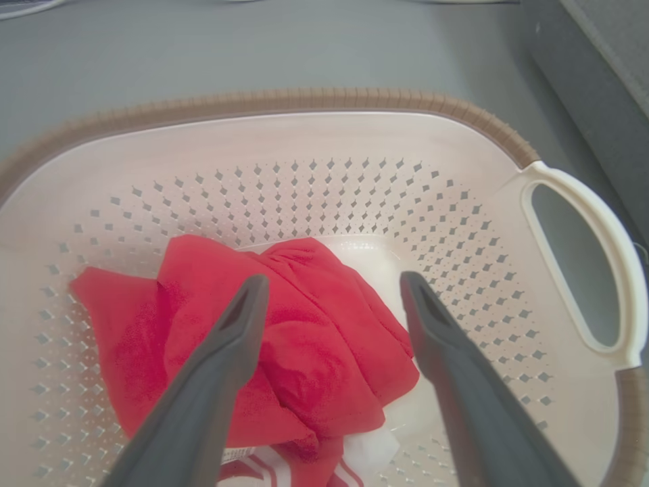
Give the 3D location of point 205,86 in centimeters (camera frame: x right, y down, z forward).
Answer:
(-13.5, -17.8, 37.4)

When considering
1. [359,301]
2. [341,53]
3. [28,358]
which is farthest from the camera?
[341,53]

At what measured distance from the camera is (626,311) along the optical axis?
13.3 centimetres

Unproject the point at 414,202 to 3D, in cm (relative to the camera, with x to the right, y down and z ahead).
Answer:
(7.2, -3.2, 25.8)

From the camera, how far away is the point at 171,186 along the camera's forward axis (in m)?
0.22

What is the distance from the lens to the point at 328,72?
1.317ft

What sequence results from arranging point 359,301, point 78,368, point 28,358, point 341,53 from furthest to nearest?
point 341,53 → point 359,301 → point 78,368 → point 28,358

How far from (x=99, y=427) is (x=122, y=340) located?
5.2 cm

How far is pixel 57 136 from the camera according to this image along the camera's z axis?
163 millimetres

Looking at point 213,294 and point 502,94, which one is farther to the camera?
point 502,94

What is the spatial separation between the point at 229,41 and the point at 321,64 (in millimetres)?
119

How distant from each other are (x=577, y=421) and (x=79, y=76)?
52.8cm

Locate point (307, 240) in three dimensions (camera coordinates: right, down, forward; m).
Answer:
(-0.014, -0.002, 0.288)

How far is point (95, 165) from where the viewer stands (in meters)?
0.18

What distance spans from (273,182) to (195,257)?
0.08 m

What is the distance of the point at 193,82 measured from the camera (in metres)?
0.38

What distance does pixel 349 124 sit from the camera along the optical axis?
0.671 feet

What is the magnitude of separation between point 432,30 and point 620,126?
29.3cm

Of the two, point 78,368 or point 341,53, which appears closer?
point 78,368

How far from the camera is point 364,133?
0.694ft

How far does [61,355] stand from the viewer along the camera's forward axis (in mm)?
187

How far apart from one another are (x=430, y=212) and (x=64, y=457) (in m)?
0.27

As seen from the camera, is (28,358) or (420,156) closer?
(28,358)
